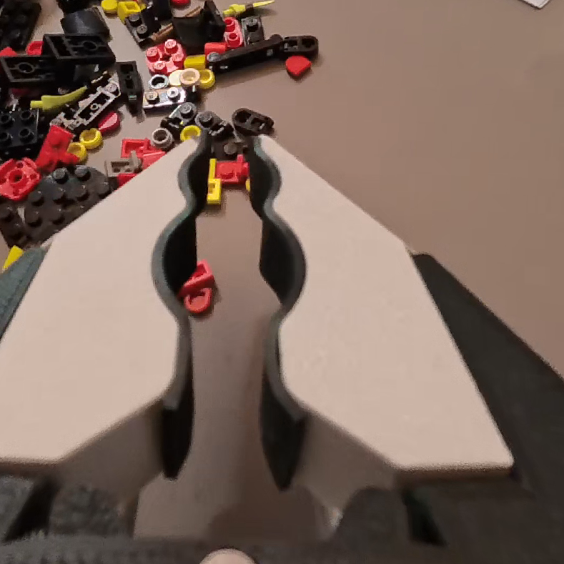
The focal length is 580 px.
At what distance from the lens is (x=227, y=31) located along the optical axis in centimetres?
21.1

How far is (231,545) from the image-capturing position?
0.06 meters

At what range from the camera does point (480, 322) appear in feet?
0.28

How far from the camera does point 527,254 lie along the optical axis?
0.590ft
